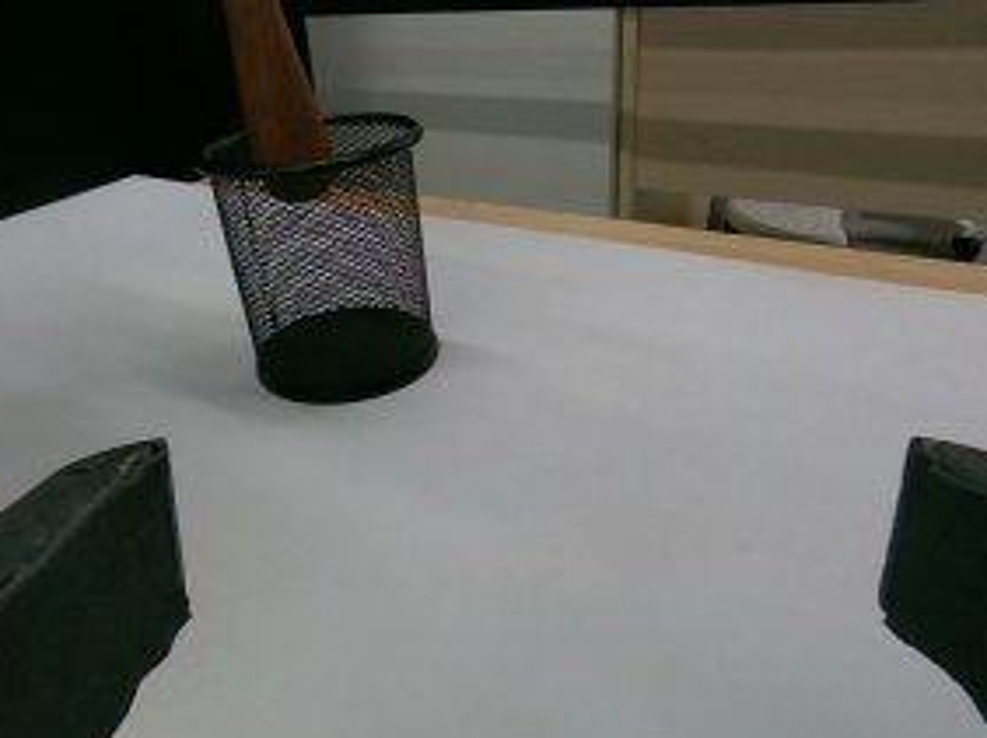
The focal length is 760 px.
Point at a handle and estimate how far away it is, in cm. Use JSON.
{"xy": [274, 89], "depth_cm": 27.8}
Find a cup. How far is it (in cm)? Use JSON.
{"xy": [327, 264], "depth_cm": 29.6}
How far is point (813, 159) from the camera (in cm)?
132.5
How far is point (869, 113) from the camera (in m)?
1.238
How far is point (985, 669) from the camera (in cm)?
7.7
